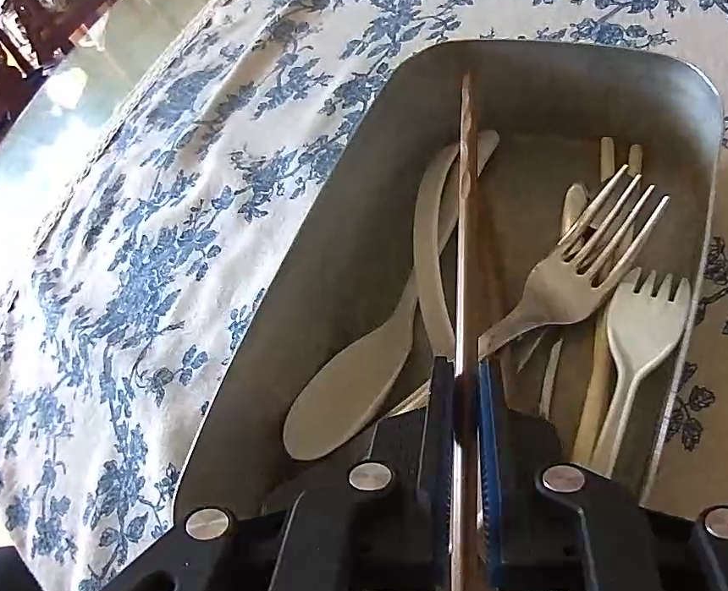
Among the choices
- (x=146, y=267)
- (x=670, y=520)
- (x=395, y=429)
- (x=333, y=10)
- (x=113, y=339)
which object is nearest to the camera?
(x=670, y=520)

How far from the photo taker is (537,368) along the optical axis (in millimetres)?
168

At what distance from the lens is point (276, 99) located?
312 mm

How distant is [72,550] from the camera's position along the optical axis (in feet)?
0.743

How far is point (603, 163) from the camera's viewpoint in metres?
0.186

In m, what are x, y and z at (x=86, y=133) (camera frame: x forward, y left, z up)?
(0.440, 0.277, 0.147)

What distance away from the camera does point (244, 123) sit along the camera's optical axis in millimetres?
314

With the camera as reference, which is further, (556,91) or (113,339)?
(113,339)

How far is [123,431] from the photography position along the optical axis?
24.3cm

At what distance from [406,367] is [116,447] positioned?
16.5 cm

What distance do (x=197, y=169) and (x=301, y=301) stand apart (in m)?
0.180

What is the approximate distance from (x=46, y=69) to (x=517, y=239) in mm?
1408

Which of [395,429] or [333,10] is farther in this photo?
[333,10]

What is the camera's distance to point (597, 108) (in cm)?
17.7

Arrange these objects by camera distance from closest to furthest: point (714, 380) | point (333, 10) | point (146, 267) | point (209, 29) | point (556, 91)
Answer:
1. point (714, 380)
2. point (556, 91)
3. point (146, 267)
4. point (333, 10)
5. point (209, 29)

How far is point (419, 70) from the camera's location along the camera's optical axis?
0.189m

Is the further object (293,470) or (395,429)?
(293,470)

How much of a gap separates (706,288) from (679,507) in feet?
0.254

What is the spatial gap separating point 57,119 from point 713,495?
0.663 m

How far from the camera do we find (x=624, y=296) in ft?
0.492

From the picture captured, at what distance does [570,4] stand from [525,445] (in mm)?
259

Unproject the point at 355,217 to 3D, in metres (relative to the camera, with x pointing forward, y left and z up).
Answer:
(0.188, 0.003, 0.028)

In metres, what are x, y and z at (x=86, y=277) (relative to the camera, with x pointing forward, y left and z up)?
(0.318, 0.189, 0.008)
